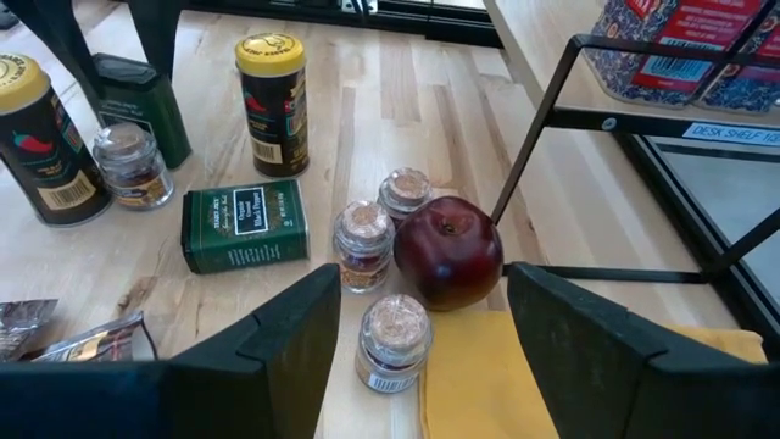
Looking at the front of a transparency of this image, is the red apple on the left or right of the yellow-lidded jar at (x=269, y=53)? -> right
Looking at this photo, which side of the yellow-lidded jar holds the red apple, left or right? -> right
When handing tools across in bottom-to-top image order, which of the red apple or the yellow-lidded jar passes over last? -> the yellow-lidded jar
